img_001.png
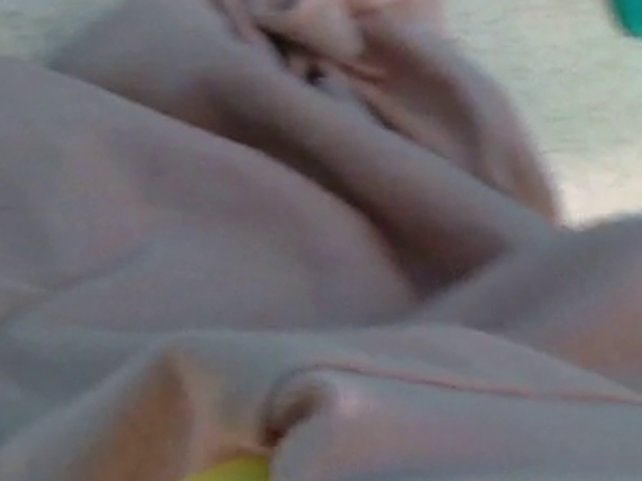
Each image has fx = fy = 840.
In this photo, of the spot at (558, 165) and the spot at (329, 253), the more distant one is the spot at (558, 165).
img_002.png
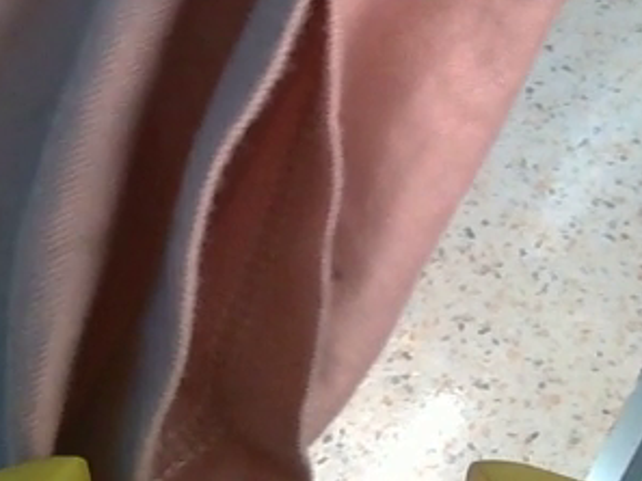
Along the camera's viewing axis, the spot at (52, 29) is 0.116 m out.
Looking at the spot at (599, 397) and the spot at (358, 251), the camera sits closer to the spot at (358, 251).
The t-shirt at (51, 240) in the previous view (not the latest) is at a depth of 0.193 m.
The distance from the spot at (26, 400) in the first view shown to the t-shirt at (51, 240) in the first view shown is 0.044 m.
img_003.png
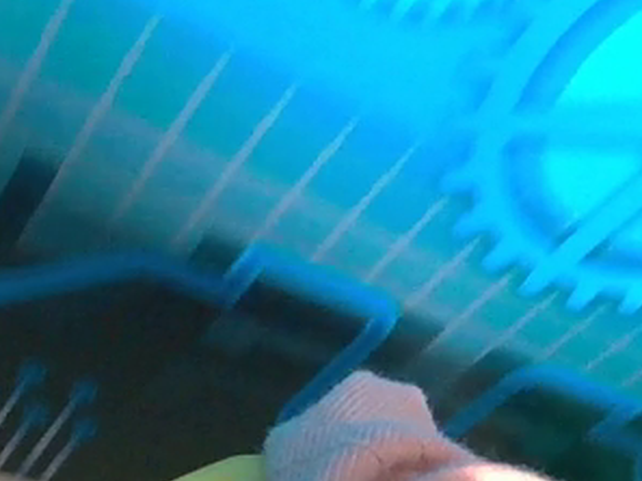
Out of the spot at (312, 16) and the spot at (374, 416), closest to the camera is the spot at (374, 416).
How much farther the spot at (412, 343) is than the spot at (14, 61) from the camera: 0.175 m.
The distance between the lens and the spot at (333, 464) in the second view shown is 0.244 m.
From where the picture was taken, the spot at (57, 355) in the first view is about 0.171 m away.
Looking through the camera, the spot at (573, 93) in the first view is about 0.452 m away.
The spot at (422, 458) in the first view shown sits 0.083 m from the camera.
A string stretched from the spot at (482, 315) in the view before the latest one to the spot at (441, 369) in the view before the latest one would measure 0.024 m.
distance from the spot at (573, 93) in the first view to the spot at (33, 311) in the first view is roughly 0.348 m
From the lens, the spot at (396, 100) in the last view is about 0.415 m away.
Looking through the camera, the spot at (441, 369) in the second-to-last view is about 0.264 m away.
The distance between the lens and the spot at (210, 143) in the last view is 0.422 m.
